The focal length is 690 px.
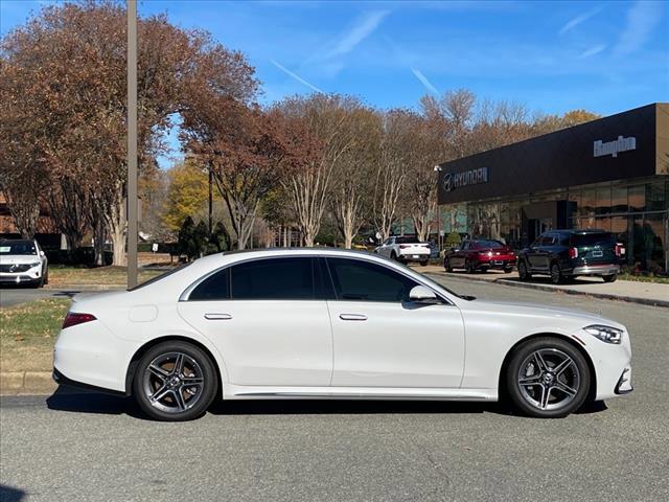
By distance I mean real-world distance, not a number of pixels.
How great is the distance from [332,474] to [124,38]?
26950mm

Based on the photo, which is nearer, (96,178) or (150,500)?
(150,500)

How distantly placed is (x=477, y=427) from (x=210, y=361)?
241cm

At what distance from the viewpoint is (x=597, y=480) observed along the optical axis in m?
4.71

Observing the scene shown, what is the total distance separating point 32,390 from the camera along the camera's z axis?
24.2 feet

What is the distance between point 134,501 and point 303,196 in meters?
45.0

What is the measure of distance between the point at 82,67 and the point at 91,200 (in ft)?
39.0

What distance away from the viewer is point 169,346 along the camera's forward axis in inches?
240

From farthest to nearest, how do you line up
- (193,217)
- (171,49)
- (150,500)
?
(193,217), (171,49), (150,500)

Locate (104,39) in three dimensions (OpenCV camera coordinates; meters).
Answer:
(-9.46, -8.69, 28.20)

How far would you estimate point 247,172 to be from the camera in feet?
125

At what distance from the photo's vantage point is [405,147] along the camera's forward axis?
50.5 meters

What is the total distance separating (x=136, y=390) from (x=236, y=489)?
1932 mm

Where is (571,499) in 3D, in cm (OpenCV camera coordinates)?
(151, 158, 438)

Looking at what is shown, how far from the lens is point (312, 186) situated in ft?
160

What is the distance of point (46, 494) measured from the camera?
450 cm

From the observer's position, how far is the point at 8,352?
8477 mm

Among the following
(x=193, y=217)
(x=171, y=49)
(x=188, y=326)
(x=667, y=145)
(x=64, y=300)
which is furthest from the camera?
(x=193, y=217)

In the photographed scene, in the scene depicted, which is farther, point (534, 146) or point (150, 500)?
point (534, 146)

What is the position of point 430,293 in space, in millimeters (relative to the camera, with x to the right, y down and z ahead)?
(858, 380, 6164)

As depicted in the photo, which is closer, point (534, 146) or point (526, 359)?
point (526, 359)

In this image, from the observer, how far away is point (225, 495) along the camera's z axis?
4480 millimetres

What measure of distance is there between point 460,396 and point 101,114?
2498 centimetres
